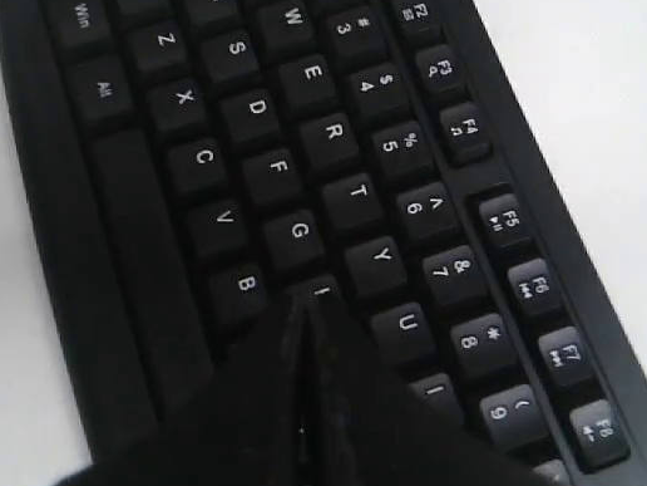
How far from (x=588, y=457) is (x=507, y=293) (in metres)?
0.044

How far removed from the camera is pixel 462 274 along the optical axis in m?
0.168

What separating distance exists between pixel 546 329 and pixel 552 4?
0.112 meters

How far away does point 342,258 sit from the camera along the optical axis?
168 mm

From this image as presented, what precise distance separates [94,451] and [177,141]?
85 mm

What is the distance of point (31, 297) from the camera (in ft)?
0.585

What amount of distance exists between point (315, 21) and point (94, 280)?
9.8 centimetres

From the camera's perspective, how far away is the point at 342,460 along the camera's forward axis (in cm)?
6.3

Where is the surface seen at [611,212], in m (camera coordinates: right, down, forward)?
(0.089, -0.010, 0.198)

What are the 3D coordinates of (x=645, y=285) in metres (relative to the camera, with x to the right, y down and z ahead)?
(0.097, 0.013, 0.195)

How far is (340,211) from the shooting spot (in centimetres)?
17.0

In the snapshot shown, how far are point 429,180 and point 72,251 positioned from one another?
10.1 cm

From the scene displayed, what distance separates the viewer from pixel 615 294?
0.636 feet

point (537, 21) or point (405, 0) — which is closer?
point (405, 0)

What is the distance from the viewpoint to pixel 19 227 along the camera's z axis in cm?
18.1

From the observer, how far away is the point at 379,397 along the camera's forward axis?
3.16 inches

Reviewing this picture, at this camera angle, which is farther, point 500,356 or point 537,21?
point 537,21

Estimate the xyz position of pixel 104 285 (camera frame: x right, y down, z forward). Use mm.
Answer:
(-59, 11, 166)

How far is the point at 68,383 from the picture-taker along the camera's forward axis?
176 millimetres

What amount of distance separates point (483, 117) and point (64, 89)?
0.121 m

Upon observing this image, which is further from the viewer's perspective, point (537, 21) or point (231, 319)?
point (537, 21)
